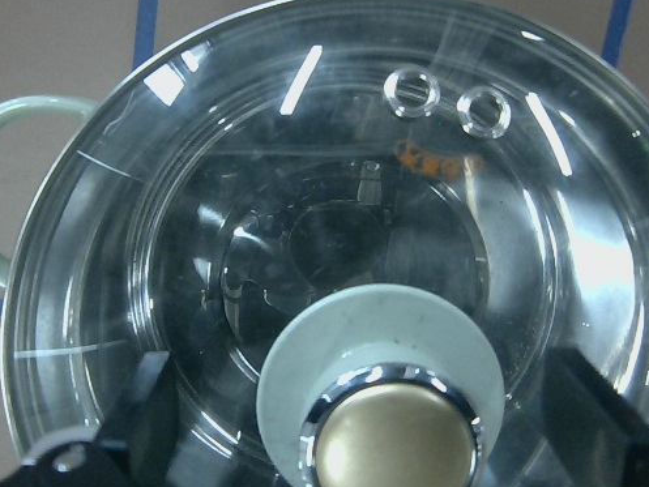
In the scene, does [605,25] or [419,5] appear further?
[605,25]

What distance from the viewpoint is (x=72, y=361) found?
8.34 inches

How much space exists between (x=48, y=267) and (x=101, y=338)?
3.7cm

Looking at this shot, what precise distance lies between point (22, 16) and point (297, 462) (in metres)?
0.265

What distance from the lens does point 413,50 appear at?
0.190 m

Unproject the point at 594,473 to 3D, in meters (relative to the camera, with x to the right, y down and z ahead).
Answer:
(0.052, 0.044, 0.120)

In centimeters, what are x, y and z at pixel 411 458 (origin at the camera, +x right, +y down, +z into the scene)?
(2.0, 5.0, 14.5)

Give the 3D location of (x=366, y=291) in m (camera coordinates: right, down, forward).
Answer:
(0.011, 0.013, 0.166)

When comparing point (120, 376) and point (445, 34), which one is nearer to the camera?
point (445, 34)

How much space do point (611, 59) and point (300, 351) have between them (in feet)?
0.813

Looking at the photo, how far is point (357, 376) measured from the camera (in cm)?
14.7

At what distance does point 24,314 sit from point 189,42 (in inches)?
4.06

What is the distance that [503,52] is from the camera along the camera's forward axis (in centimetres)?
18.5

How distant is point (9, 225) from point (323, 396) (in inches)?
9.81

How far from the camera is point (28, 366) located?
0.202m

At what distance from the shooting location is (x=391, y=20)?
183 millimetres

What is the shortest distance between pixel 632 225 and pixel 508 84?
6.2 cm

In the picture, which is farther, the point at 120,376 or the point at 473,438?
the point at 120,376

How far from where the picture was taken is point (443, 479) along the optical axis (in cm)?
14.6

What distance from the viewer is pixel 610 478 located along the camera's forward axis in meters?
0.113

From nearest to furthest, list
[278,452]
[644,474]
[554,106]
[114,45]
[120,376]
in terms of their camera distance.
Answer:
[644,474] → [278,452] → [554,106] → [120,376] → [114,45]

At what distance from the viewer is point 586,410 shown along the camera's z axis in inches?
4.79

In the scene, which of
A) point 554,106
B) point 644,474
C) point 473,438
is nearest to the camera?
point 644,474
